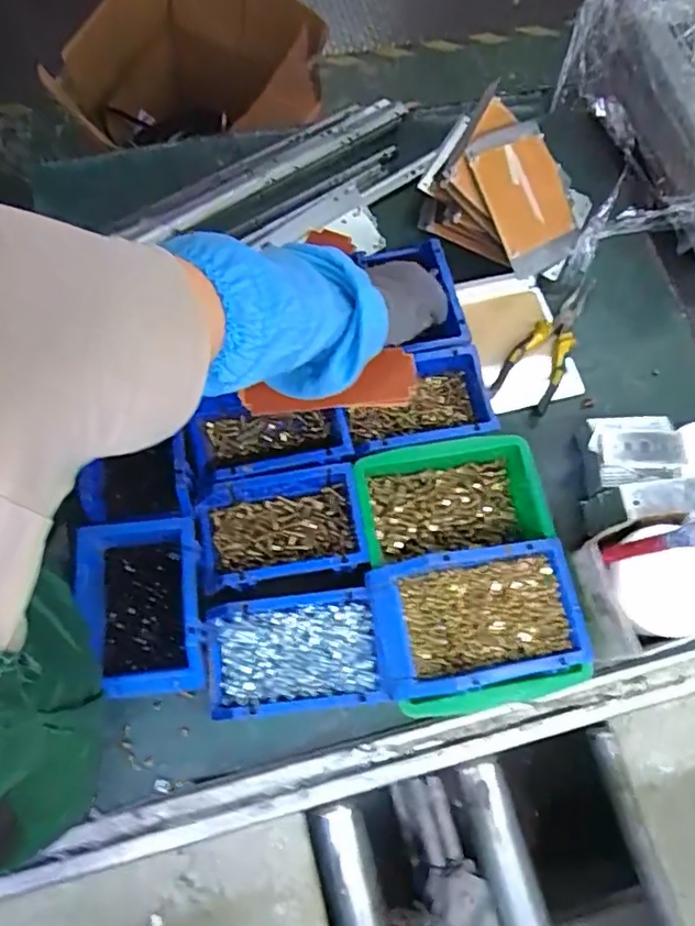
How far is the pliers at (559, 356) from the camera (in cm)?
73.0
